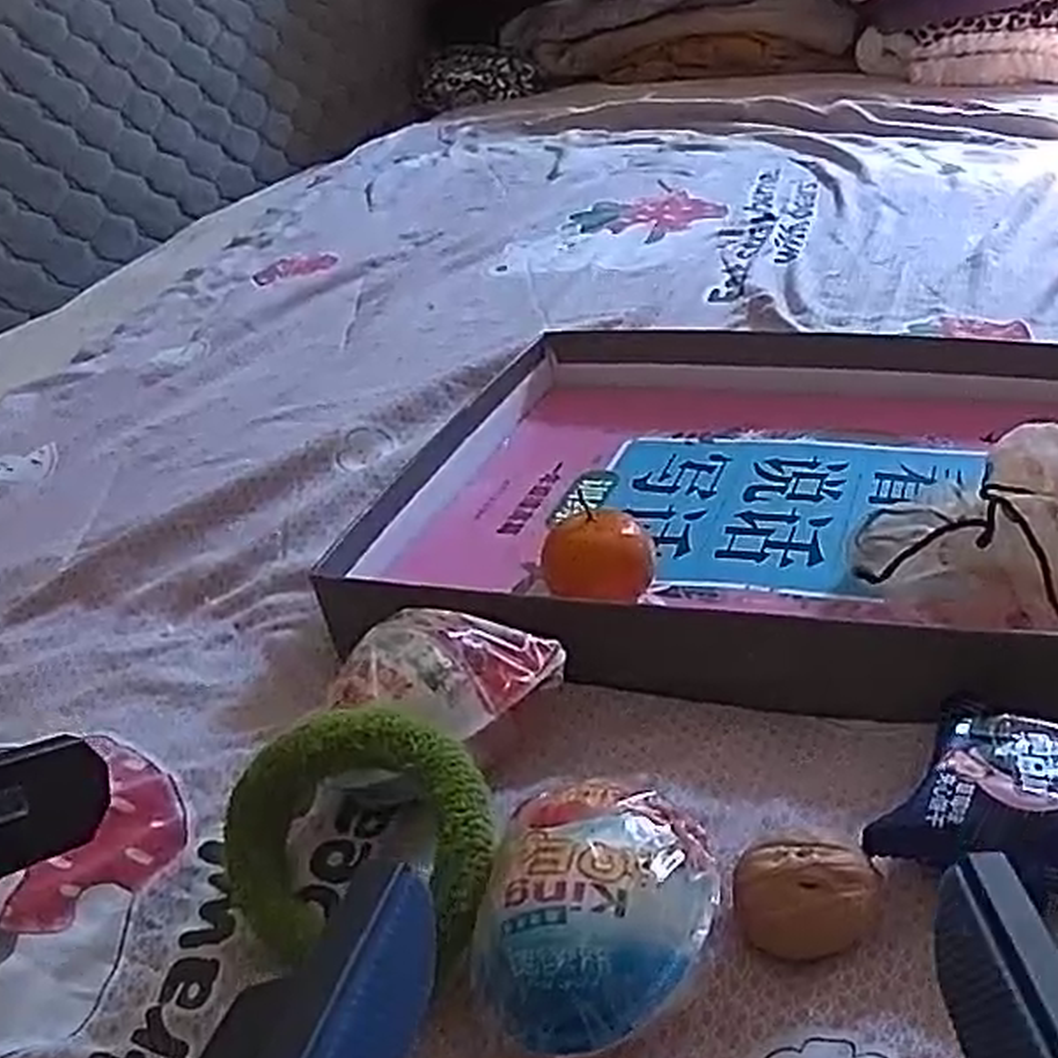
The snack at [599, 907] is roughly 47 millimetres across.
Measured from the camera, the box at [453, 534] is 430 millimetres away.
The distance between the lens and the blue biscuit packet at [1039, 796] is 248 millimetres.
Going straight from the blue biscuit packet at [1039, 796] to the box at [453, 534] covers 267 millimetres.
